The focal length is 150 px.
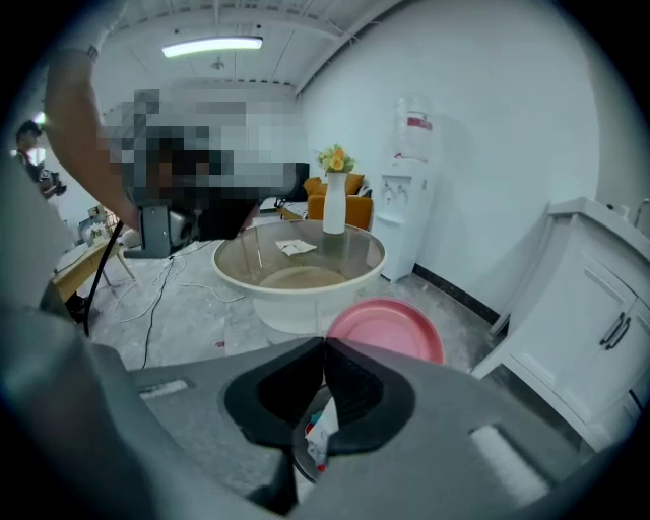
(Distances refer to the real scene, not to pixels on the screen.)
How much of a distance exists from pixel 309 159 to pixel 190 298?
3.000 m

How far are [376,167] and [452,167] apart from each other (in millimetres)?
771

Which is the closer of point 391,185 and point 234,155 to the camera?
point 234,155

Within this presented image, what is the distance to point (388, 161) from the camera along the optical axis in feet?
3.005

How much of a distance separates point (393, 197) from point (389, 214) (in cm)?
12.4

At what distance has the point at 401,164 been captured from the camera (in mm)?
822

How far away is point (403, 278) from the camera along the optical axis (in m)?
1.178

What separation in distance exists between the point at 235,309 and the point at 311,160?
113.67 inches

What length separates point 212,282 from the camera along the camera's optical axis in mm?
1013

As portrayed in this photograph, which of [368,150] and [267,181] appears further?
[368,150]

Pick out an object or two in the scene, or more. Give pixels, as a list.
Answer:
- pink plate (387,329)

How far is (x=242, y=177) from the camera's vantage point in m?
0.097

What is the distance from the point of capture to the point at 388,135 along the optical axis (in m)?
1.136

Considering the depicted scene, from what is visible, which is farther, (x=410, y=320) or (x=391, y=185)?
(x=391, y=185)

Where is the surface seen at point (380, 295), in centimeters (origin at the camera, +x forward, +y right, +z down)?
(100.0, 37.3, 24.0)

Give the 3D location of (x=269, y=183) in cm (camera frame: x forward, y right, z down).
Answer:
(10.9, -4.4, -6.1)

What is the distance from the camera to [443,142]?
0.754 meters

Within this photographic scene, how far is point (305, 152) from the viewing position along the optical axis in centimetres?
281.6
